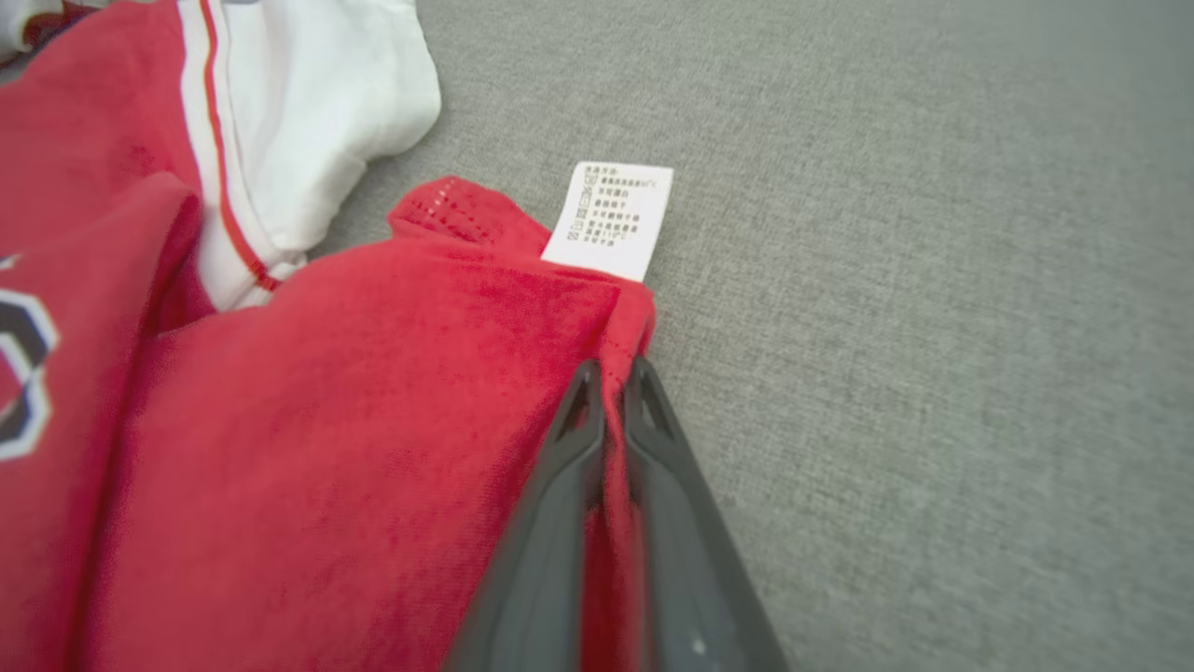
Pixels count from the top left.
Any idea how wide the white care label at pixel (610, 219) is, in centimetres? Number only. 2.5
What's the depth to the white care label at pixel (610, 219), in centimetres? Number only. 11.1
